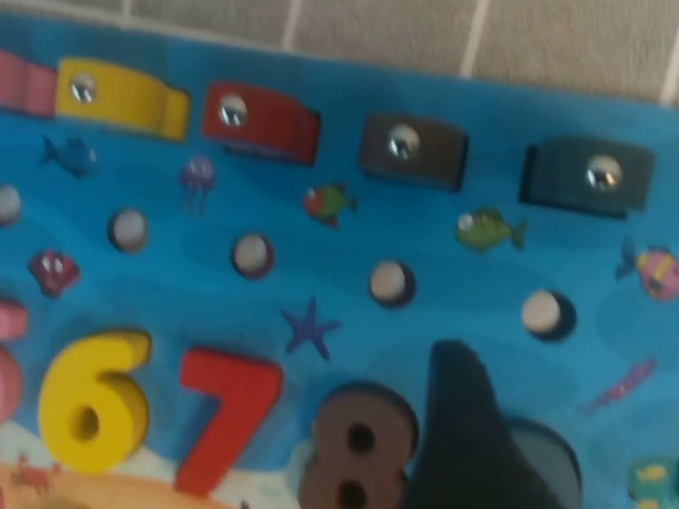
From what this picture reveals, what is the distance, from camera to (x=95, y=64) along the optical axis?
16.7 centimetres

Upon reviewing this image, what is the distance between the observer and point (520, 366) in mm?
189

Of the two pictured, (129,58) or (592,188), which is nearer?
(592,188)

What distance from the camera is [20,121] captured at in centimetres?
21.1

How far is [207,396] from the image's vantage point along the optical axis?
0.20 m

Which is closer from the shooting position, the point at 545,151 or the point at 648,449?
the point at 545,151

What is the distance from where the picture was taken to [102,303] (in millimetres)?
210

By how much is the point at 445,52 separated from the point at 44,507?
17.1 cm

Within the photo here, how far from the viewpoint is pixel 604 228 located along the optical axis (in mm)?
184

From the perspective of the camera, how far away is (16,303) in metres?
0.21

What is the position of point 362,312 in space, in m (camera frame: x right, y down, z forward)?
(0.006, 0.015, 0.196)

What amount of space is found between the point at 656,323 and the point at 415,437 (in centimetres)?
6.5

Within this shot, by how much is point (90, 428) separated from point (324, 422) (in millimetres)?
69

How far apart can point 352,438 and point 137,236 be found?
0.08 meters

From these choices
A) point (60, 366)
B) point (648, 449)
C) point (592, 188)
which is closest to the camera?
point (592, 188)

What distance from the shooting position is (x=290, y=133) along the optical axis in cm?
16.9

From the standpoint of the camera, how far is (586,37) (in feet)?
0.62

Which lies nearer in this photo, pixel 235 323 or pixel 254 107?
pixel 254 107

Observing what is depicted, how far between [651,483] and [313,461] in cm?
8.3

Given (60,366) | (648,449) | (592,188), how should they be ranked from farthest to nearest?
(60,366) → (648,449) → (592,188)

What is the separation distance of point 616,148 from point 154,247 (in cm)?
12.2

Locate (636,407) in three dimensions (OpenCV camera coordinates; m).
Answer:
(0.072, 0.037, 0.184)

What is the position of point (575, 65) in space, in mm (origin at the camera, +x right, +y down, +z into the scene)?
(59, -47, 189)
